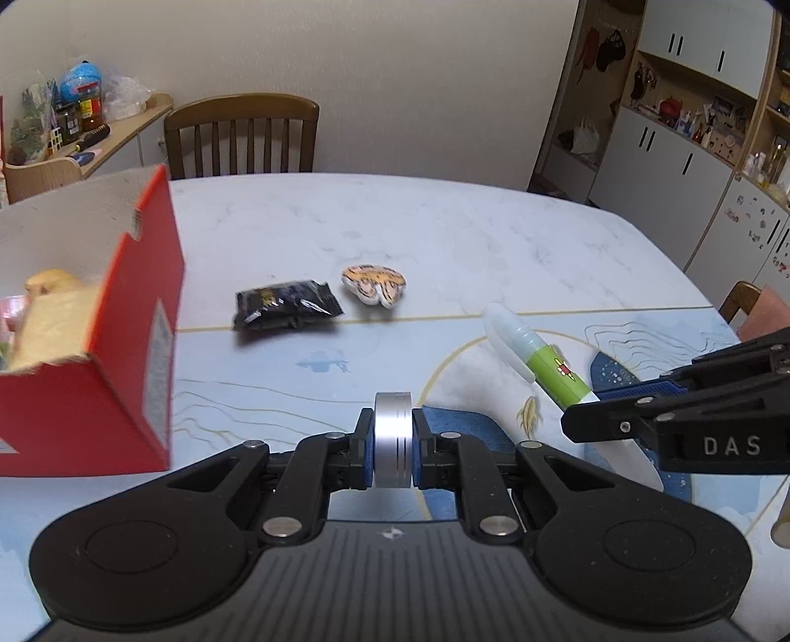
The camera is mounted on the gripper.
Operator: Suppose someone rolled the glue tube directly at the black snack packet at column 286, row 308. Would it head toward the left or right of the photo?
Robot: left
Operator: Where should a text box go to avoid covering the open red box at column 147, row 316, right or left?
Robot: right
